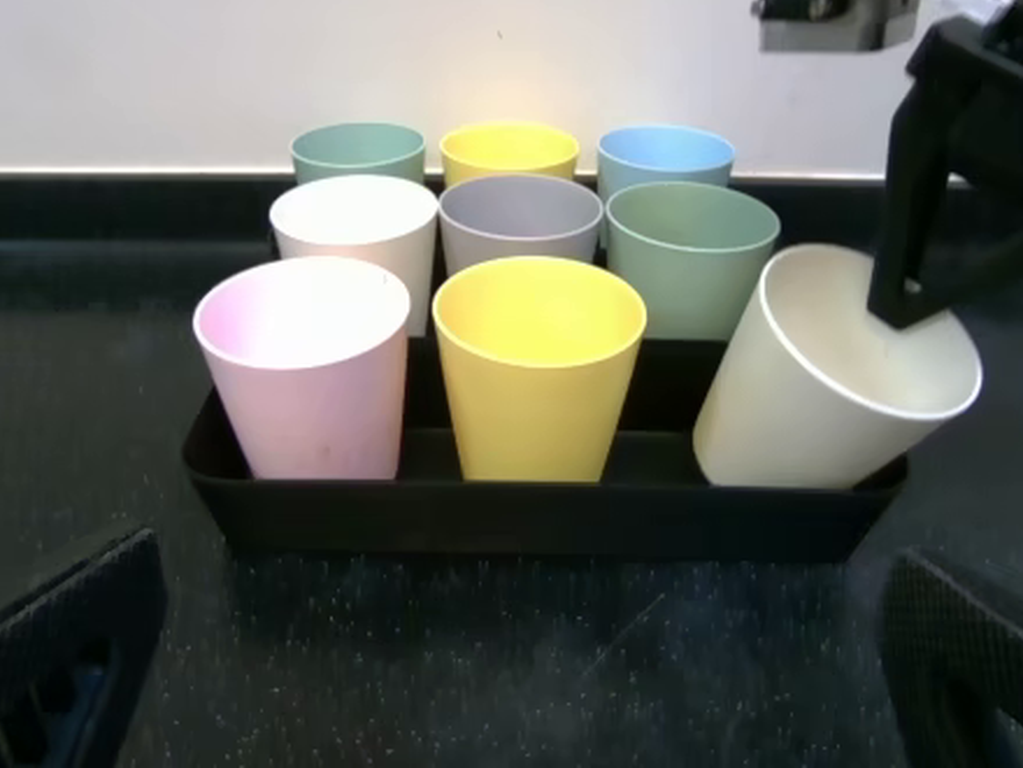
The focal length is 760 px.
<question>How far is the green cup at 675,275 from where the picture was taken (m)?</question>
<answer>0.316 meters</answer>
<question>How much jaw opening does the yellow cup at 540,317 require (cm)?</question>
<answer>6.3 centimeters</answer>
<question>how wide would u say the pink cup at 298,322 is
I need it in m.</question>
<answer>0.065 meters</answer>
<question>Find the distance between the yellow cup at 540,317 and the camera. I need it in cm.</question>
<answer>29.4 centimeters</answer>
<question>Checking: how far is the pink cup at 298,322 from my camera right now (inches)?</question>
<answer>11.3 inches</answer>
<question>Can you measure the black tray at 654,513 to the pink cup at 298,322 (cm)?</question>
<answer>14.8 centimeters</answer>
